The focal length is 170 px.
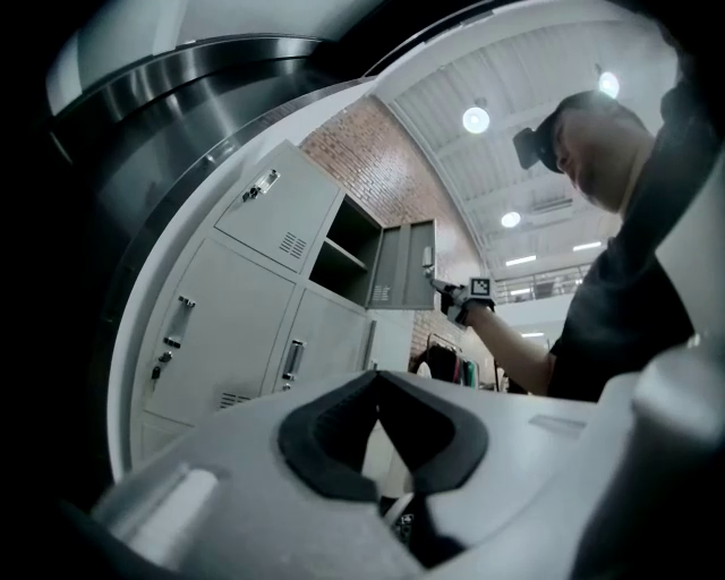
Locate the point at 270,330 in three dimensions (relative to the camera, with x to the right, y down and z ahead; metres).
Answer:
(-0.239, 0.105, 0.382)

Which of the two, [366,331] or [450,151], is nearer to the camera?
[366,331]

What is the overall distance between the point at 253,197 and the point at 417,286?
1.933 ft

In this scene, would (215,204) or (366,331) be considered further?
(366,331)

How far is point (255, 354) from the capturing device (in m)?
0.35

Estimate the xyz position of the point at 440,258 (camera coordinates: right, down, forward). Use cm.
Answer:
(108.0, -42.8, 239.1)

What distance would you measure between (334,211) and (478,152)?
4771 mm

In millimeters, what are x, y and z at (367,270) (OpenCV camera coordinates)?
(3, -75, 718)

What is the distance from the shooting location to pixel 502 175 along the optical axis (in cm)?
329.9

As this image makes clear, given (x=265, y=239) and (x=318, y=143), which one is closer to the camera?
(x=265, y=239)

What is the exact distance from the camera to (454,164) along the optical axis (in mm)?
3482

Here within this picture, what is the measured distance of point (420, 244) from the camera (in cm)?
67.0

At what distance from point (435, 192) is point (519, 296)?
4611 millimetres

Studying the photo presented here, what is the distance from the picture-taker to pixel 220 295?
31.4 centimetres

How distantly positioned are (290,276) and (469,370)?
1723 mm

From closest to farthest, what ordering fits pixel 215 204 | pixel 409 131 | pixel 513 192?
1. pixel 215 204
2. pixel 409 131
3. pixel 513 192

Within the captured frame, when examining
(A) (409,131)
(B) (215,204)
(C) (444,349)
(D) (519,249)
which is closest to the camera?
(B) (215,204)

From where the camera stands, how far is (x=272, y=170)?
44.1 cm

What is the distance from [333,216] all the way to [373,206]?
991 millimetres

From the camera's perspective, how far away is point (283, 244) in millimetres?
444

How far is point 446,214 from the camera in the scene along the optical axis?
10.312 ft

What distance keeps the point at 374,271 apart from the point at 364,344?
0.967 ft

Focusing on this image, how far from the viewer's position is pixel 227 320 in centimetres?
31.6
